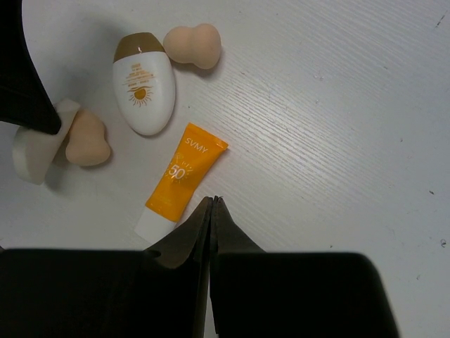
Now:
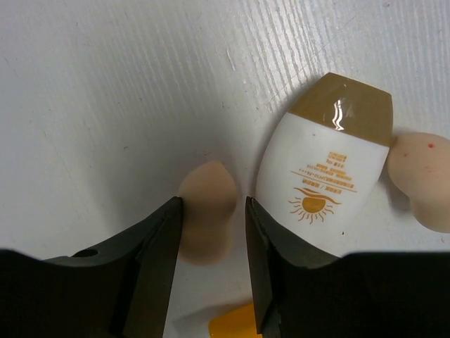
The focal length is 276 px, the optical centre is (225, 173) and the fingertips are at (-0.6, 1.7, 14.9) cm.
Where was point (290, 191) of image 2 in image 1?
[126, 94]
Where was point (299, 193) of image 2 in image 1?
[130, 92]
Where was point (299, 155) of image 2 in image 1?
[120, 77]
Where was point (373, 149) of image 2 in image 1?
[150, 54]
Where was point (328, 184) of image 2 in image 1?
[140, 80]
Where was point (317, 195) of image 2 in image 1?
[138, 88]
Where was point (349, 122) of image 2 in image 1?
[132, 50]
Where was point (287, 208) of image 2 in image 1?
[130, 104]
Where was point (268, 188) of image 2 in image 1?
[118, 101]
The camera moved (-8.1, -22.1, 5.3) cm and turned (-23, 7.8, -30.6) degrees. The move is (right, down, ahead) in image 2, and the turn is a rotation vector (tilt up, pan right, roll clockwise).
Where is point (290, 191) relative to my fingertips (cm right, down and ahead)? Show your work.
Match in image 1: (126, 94)
Lens distortion: small
Without the rotation = (126, 94) rotated by (23, -7.8, 30.6) degrees = (157, -127)
Disparity in y = -127 - 191 = -318 px
Pixels from centre = -127 - 173 = -300 px
Depth = (focal length × move down - pixels from centre × move ahead) / disparity = (276 × (-22.1) - (-300) × 5.3) / (-318) = (-6099.6 - (-1590)) / (-318) = -4509.6 / (-318) = 14.2 cm
Right of the camera = (x - centre x) × depth / focal length = (290 - 225) × 14.2 / 276 = 3.3 cm
Down from the camera = (y - centre y) × depth / focal length = (191 - 173) × 14.2 / 276 = 0.9 cm
From the fingertips = (right, down, depth) - fingertips = (3.3, 0.9, 14.2) - (-0.6, 1.7, 14.9) = (3.9, -0.8, -0.7) cm
Between the fingers? maybe
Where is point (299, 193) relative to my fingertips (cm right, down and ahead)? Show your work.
Match in image 1: (130, 92)
Lens distortion: small
Without the rotation = (130, 92) rotated by (23, -7.8, 30.6) degrees = (163, -126)
Disparity in y = -126 - 193 = -319 px
Pixels from centre = -126 - 173 = -299 px
Depth = (focal length × move down - pixels from centre × move ahead) / disparity = (276 × (-22.1) - (-299) × 5.3) / (-319) = (-6099.6 - (-1584.7)) / (-319) = -4514.9 / (-319) = 14.2 cm
Right of the camera = (x - centre x) × depth / focal length = (299 - 225) × 14.2 / 276 = 3.8 cm
Down from the camera = (y - centre y) × depth / focal length = (193 - 173) × 14.2 / 276 = 1.0 cm
From the fingertips = (right, down, depth) - fingertips = (3.8, 1.0, 14.2) - (-0.6, 1.7, 14.9) = (4.4, -0.7, -0.7) cm
Between the fingers? maybe
